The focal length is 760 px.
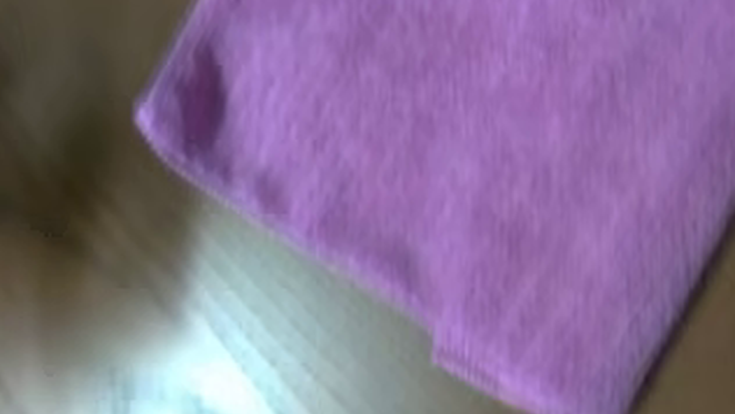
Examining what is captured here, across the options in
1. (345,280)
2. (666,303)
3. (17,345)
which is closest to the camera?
(666,303)

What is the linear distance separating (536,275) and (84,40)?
204 mm

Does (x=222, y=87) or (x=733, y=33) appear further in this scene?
(x=222, y=87)

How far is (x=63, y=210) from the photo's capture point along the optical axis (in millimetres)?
320

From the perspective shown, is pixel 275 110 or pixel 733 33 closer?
pixel 733 33

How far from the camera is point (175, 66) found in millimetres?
310

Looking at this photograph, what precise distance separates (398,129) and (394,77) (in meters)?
0.02

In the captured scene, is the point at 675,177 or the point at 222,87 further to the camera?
the point at 222,87

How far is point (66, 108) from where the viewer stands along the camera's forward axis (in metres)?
0.32

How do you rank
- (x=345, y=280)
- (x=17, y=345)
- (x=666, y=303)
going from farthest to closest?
(x=17, y=345) > (x=345, y=280) > (x=666, y=303)

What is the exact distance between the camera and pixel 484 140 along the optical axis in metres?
0.28

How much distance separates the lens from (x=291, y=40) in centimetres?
29.9

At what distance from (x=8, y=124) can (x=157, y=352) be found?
0.11 m

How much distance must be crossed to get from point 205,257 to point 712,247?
18.9cm

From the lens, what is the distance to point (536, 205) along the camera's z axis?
0.27 metres

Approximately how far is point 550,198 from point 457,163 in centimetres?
3.7

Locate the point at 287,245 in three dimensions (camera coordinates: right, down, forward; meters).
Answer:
(-0.030, 0.015, 0.293)

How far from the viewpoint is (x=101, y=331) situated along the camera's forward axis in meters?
0.31

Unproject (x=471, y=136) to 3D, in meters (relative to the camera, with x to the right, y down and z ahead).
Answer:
(0.039, -0.026, 0.278)

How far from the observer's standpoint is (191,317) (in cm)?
30.1

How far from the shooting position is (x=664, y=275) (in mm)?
255

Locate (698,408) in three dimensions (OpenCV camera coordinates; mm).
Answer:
(116, 70, 248)
